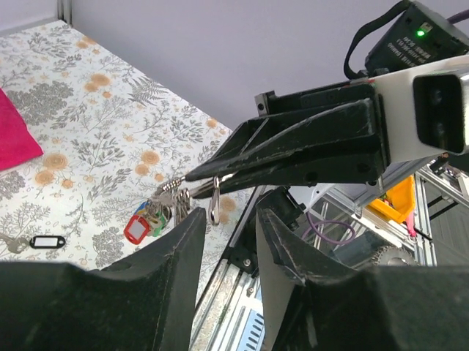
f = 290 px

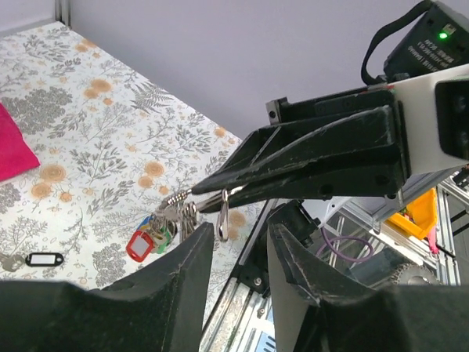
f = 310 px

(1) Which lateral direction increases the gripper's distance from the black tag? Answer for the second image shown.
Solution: Right.
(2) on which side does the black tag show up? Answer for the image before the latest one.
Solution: Left.
